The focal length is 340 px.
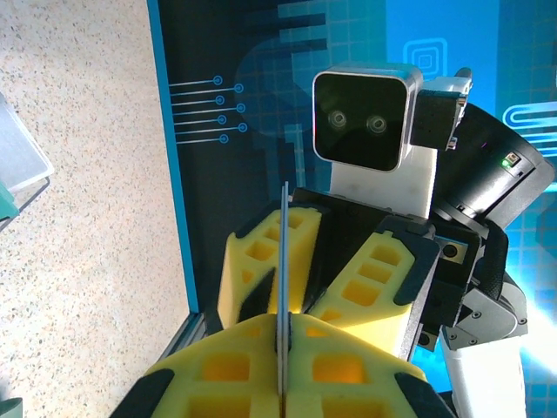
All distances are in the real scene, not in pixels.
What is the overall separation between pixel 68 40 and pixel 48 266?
241 millimetres

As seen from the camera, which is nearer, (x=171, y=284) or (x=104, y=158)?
(x=104, y=158)

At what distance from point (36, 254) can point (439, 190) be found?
0.336 metres

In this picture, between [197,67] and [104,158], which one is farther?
[197,67]

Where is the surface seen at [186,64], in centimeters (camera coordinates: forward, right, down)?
(64.8, -17.7, -27.6)

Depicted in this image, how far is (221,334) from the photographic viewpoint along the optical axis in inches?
2.99

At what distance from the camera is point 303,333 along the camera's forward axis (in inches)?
3.04

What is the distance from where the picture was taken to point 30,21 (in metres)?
0.314

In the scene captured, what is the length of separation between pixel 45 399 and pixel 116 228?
194 millimetres

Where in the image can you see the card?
(285,252)

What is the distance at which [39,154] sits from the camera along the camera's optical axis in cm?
22.5

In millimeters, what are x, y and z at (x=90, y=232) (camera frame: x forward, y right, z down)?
(380, -213, 28)

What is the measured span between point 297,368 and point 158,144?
0.568 m

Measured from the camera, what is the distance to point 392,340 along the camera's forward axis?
0.335 ft

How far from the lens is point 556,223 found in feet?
2.110

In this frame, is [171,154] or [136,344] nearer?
[136,344]

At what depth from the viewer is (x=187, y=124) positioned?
66.9 cm

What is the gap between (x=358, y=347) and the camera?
0.230ft
